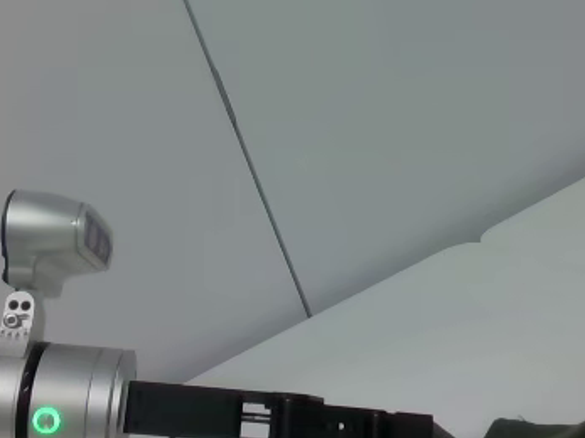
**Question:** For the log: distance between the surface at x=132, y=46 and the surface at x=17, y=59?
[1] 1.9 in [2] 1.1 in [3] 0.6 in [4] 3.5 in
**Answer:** [4]

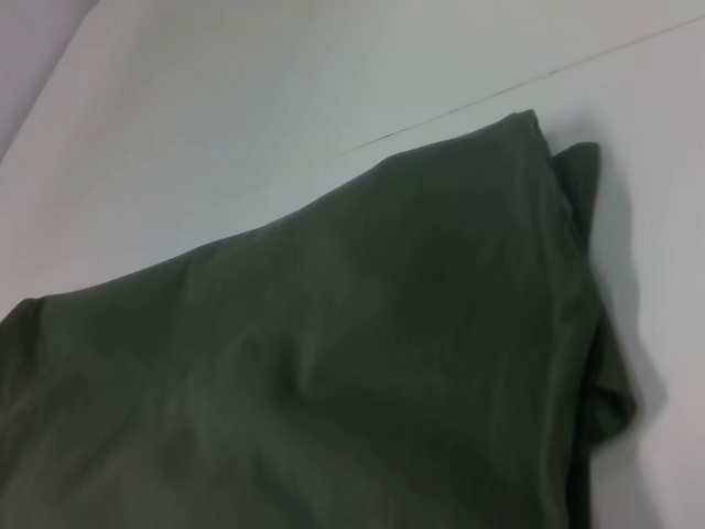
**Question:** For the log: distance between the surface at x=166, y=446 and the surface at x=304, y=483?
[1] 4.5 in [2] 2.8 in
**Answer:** [1]

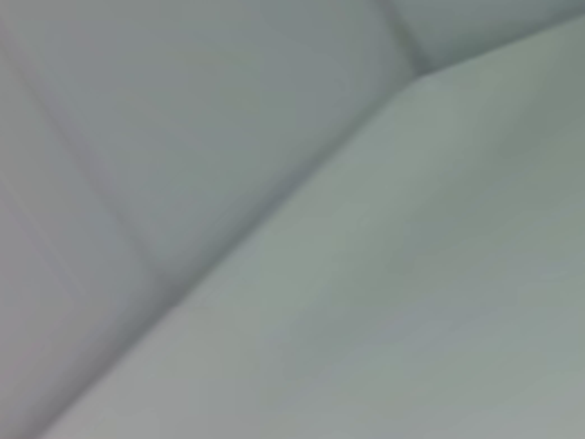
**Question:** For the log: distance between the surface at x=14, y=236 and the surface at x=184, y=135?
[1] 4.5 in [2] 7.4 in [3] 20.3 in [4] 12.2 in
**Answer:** [2]

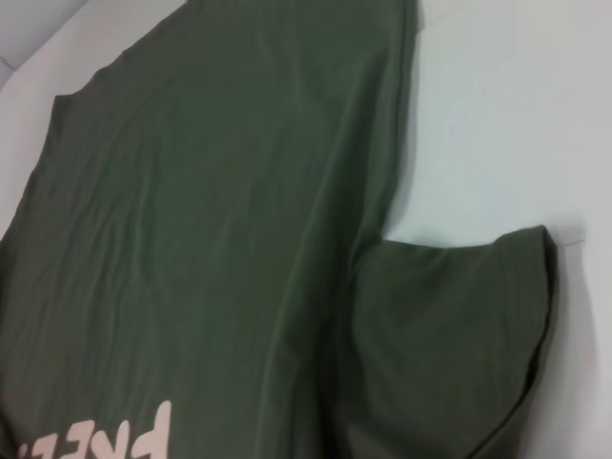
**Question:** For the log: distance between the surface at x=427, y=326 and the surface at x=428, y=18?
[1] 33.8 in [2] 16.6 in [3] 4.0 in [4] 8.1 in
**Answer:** [4]

